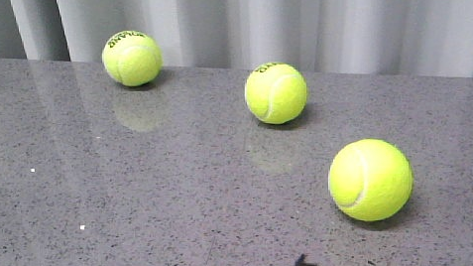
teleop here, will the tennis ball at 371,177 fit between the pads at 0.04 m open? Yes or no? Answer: no
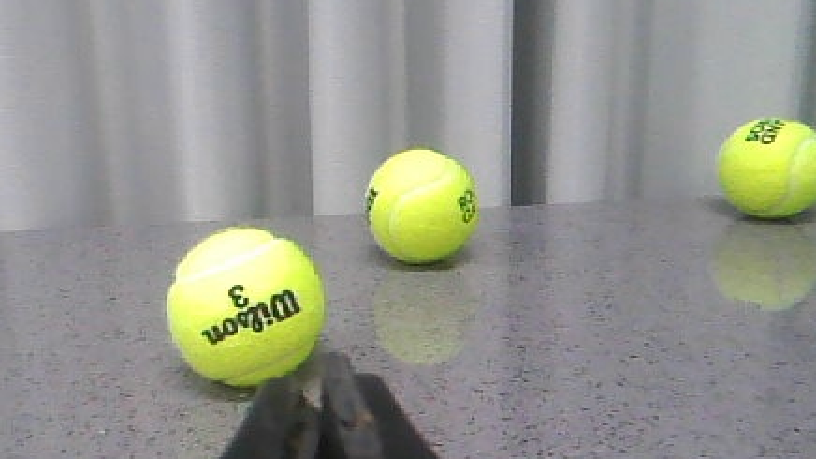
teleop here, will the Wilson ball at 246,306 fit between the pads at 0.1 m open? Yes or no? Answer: yes
